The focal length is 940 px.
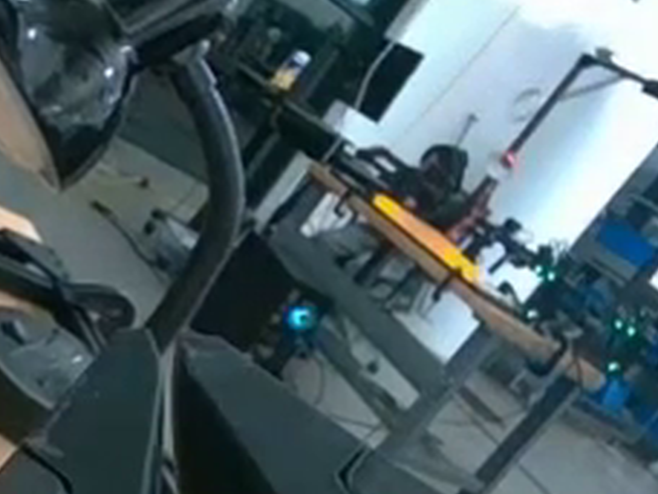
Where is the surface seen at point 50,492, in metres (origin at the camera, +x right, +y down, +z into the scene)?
(-0.020, 0.018, 0.065)

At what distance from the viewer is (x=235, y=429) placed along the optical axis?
80 mm

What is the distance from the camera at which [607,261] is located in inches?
179.72

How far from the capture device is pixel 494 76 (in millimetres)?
4817

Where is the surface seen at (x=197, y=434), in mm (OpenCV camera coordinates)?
(-12, 17, 87)

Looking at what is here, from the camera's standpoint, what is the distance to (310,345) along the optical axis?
372.3cm

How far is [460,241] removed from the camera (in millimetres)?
3754

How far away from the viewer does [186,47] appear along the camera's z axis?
532mm

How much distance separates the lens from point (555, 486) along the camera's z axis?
4201mm

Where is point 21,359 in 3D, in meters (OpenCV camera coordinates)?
(-0.190, 0.071, 0.563)

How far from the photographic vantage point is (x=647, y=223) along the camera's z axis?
451.8 cm

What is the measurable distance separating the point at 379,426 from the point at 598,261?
1.437m

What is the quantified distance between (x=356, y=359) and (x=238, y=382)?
3682 millimetres

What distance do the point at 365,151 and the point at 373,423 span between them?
1.163m

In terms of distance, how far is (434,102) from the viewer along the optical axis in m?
4.831

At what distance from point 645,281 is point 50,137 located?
4322 mm

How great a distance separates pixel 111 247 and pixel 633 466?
2.859 m

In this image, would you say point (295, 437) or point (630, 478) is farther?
point (630, 478)

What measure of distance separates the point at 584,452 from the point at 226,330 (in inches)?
84.91
